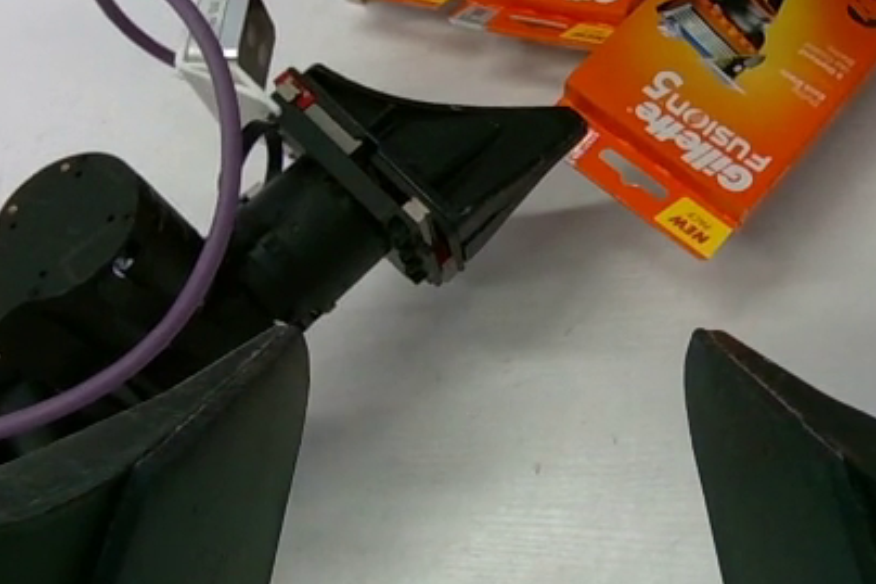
To bring the tool in line with the orange cardboard razor box @ [729, 70], nudge it right.
Only counting the approach direction, the orange cardboard razor box @ [729, 70] is forward of the fingertip plane by 21.7 centimetres.
